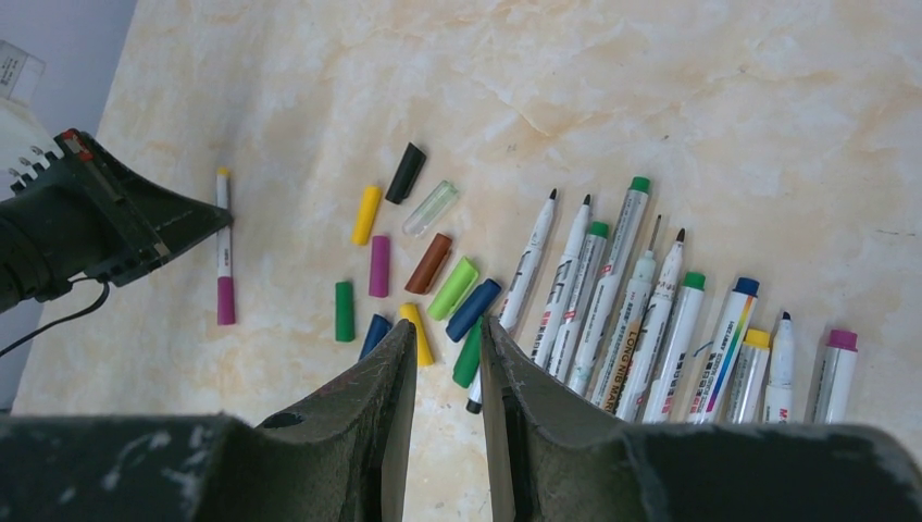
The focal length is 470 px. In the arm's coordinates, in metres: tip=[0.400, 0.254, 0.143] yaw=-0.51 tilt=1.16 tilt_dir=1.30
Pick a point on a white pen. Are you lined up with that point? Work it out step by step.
White pen: pixel (523, 280)
Going straight down, the gripper lands at: (559, 347)
Error right in the picture ≈ -0.017 m
Error up in the picture ≈ 0.037 m
Picture right, in the arm's axes = (cos(yaw), sin(yaw)) = (cos(-0.51), sin(-0.51)) = (0.873, -0.488)
Picture up, in the arm's axes = (-sin(yaw), cos(yaw)) = (0.488, 0.873)
Move = error right * picture right + error up * picture up = -0.017 * (0.873, -0.488) + 0.037 * (0.488, 0.873) = (0.003, 0.041) m
Target = tip + move = (0.400, 0.254) + (0.003, 0.041) = (0.403, 0.295) m
Length of the move = sqrt(0.003^2 + 0.041^2) = 0.041 m
Lined up (within 0.02 m)? 0.041 >= 0.02, so no
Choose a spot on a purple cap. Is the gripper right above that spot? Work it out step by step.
Purple cap: pixel (378, 282)
Going straight down, the gripper lands at: (559, 347)
Error right in the picture ≈ -0.118 m
Error up in the picture ≈ 0.045 m
Picture right, in the arm's axes = (cos(yaw), sin(yaw)) = (cos(-0.51), sin(-0.51)) = (0.873, -0.488)
Picture up, in the arm's axes = (-sin(yaw), cos(yaw)) = (0.488, 0.873)
Move = error right * picture right + error up * picture up = -0.118 * (0.873, -0.488) + 0.045 * (0.488, 0.873) = (-0.081, 0.097) m
Target = tip + move = (0.400, 0.254) + (-0.081, 0.097) = (0.319, 0.351) m
Length of the move = sqrt((-0.081)^2 + 0.097^2) = 0.126 m
Lined up (within 0.02 m)? 0.126 >= 0.02, so no
